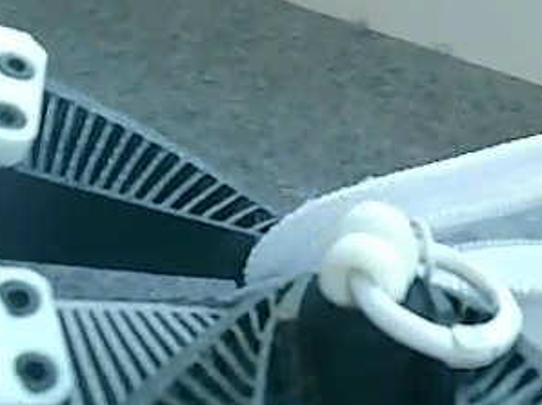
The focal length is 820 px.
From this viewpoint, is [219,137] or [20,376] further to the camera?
[219,137]

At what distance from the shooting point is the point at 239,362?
10.9 cm

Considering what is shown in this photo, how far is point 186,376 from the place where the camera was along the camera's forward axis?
0.10 metres

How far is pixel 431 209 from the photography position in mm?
151

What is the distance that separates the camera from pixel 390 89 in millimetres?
519

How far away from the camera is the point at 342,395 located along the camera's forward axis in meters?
0.12

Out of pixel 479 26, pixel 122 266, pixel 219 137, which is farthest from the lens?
pixel 479 26

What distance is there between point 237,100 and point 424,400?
0.40 meters

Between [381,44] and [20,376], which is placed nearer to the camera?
[20,376]

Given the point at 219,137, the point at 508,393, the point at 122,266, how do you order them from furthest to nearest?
the point at 219,137 → the point at 122,266 → the point at 508,393

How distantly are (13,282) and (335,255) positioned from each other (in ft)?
0.14

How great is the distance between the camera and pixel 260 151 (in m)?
0.46

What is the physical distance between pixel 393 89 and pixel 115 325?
1.364ft

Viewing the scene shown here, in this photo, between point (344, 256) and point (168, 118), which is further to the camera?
point (168, 118)

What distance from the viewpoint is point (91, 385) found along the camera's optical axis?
11.8 cm

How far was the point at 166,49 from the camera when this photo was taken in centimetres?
54.7

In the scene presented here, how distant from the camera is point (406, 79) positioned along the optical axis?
1.739ft

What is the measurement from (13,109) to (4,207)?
20mm

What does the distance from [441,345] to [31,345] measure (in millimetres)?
51

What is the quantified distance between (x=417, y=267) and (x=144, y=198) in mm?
62

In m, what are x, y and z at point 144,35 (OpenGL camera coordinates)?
(-0.083, 0.112, -0.561)

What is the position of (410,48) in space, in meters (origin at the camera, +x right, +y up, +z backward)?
(0.096, 0.109, -0.564)

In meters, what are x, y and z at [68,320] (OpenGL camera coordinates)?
(-0.027, -0.016, -0.120)
